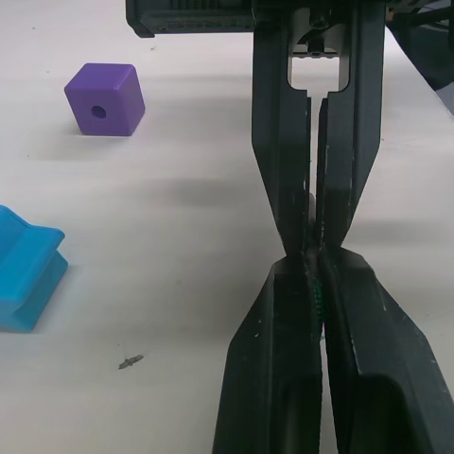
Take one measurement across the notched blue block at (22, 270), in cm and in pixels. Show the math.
Physical span: about 3.5 cm
Opposite edges: (22, 219), (22, 332)
Span in the image = 332 - 219 = 113 px
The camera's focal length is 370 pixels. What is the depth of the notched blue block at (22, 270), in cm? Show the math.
Depth = focal length * physical span / span in the image = 370 * 3.5 / 113 = 11.5 cm
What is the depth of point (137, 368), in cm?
10.9
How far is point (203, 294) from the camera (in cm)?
12.7
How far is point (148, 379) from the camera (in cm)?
10.6
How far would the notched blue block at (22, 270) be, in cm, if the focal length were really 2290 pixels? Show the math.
Depth = focal length * physical span / span in the image = 2290 * 3.5 / 113 = 70.9 cm
